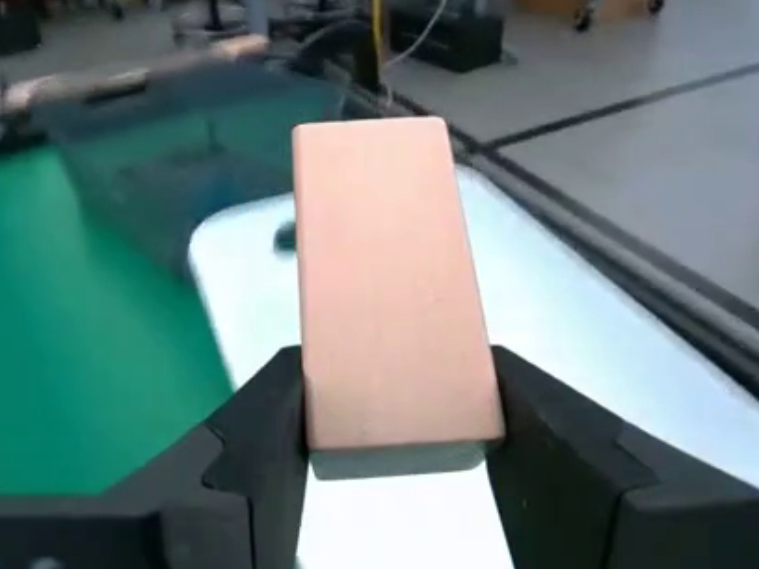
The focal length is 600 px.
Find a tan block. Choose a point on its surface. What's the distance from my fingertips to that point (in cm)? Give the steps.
Where the fingertips would meet: at (385, 372), depth ≈ 10.9 cm
Tan block: at (391, 285), depth ≈ 11.1 cm
Ahead = object depth − fingertip depth = 11.1 − 10.9 = 0.2 cm
Right of the fingertips ≈ 0.1 cm
Down from the fingertips ≈ -1.6 cm
Straight-line distance = √(ahead² + right² + down²) = √(0.2² + 0.1² + (-1.6)²) = 1.6 cm
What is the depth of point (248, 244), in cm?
28.0
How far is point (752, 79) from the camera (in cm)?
268.4
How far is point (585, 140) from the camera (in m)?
2.30
